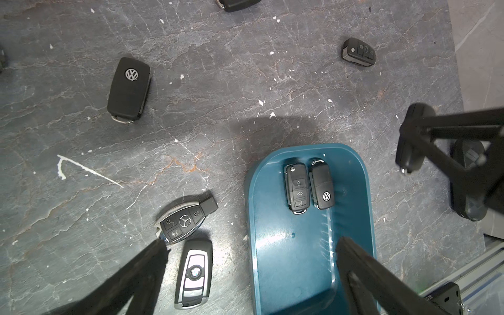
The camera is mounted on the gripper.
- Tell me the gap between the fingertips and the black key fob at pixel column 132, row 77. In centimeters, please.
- Looks like 21.2 centimeters.
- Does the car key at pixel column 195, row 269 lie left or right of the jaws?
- Easy: left.
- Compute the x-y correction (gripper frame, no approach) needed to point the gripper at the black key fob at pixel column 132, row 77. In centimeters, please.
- Go 13.4 centimeters to the left and 6.8 centimeters up.
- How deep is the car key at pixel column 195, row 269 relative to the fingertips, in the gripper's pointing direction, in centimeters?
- That'd be 6.3 centimeters.
